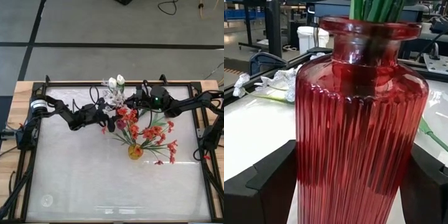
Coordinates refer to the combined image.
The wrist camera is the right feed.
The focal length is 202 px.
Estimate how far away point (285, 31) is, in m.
4.210
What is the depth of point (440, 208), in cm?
6.2
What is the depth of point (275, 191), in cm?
7.1
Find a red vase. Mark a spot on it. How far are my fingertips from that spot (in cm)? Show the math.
Where the fingertips would meet: pixel (342, 149), depth: about 11.0 cm
Red vase: pixel (359, 125), depth: about 7.0 cm
Forward = object depth - fingertip depth = 7.0 - 11.0 = -4.0 cm
Right of the fingertips: about 0.2 cm
Down from the fingertips: about -1.5 cm
Total distance = sqrt(forward^2 + right^2 + down^2) = sqrt((-4.0)^2 + 0.2^2 + (-1.5)^2) = 4.3 cm
